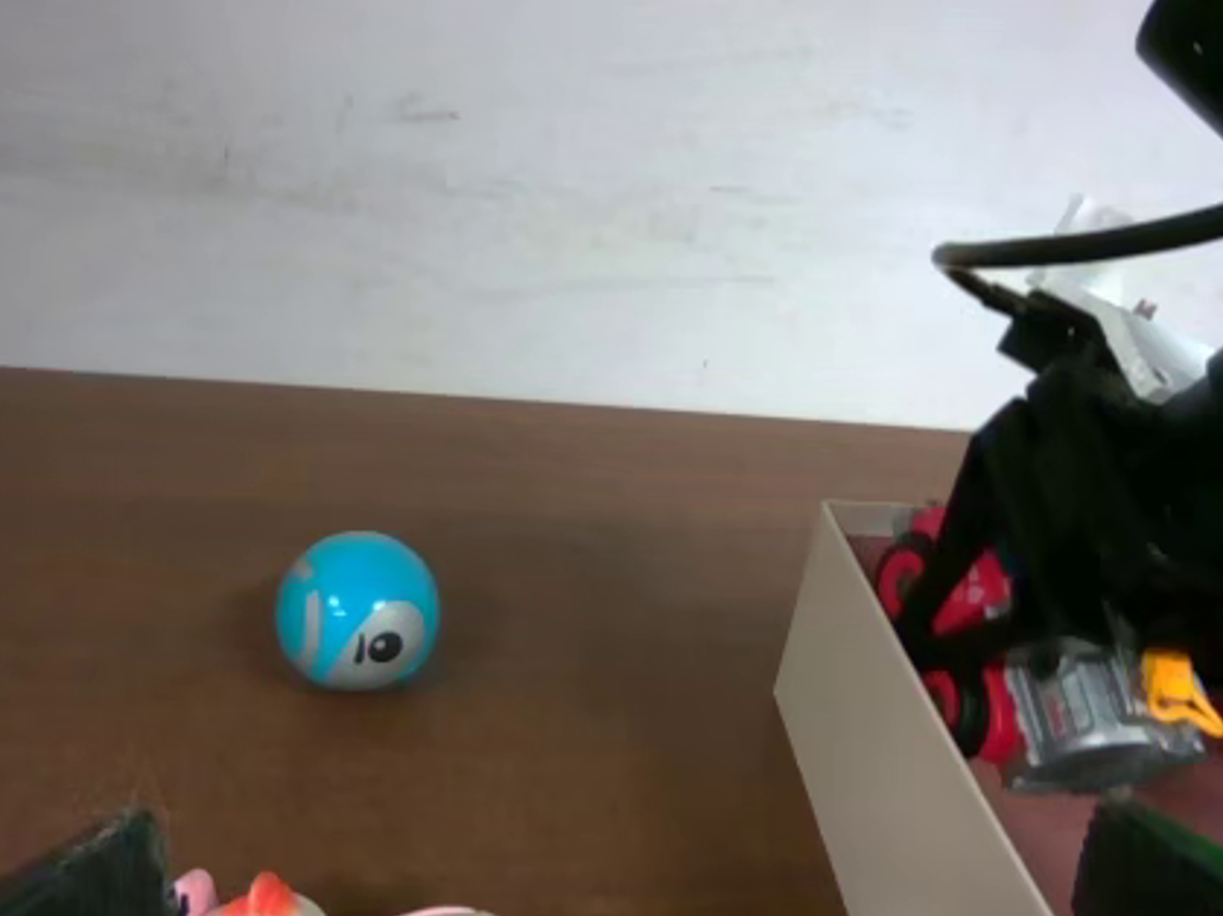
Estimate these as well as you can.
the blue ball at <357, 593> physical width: 55 mm
